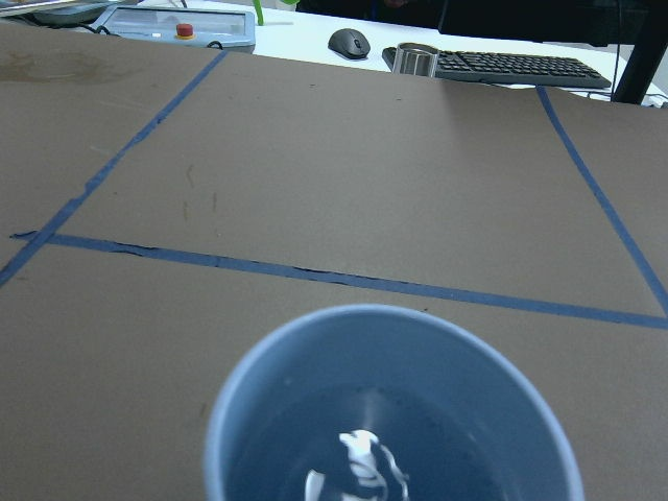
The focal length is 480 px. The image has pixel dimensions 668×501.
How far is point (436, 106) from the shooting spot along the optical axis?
53.6 cm

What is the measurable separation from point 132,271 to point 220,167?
0.133 m

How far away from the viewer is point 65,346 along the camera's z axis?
241mm

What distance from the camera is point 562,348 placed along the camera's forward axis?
0.272m

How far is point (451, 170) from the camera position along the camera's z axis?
42.4 centimetres

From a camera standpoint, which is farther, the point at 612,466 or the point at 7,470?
the point at 612,466

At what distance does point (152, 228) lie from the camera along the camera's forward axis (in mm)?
322

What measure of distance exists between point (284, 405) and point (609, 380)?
17.6 cm

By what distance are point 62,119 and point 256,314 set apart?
298 millimetres

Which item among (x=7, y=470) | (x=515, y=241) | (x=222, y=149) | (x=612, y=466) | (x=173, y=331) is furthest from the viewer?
(x=222, y=149)

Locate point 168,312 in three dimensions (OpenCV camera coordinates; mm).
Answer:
(-91, 35, 264)

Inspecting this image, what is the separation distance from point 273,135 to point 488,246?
22.0 cm

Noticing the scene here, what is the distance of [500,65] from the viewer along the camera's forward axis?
97.0 cm

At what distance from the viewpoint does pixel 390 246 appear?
1.082ft

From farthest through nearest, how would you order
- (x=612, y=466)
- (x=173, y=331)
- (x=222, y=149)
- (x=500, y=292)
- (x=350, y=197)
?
(x=222, y=149), (x=350, y=197), (x=500, y=292), (x=173, y=331), (x=612, y=466)

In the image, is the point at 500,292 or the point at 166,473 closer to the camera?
the point at 166,473

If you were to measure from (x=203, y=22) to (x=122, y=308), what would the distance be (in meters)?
0.866

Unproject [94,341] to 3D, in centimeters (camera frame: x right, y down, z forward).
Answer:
(-12.2, 4.7, 24.5)

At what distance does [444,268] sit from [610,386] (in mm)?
114

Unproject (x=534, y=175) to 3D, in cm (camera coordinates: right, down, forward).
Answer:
(17.8, -6.5, 43.0)

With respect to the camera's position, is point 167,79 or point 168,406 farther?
point 167,79

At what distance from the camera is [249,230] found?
0.329 metres

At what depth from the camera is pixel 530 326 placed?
28.3cm
